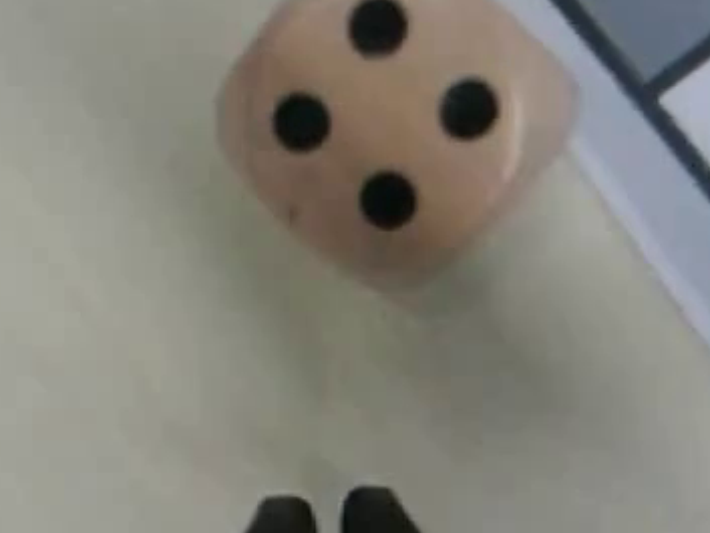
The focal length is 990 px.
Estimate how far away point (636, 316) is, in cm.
12.9
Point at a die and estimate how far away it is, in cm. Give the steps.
Location: (395, 109)
Endpoints: (283, 223), (492, 0)
Apparent span = √((492 - 283)² + (223 - 0)²) = 306 px
Real span ≈ 2.9 cm
Depth = focal length · real span / apparent span = 990 · 2.9 / 306 = 9.4 cm
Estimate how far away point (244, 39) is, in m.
0.12
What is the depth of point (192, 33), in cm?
12.4
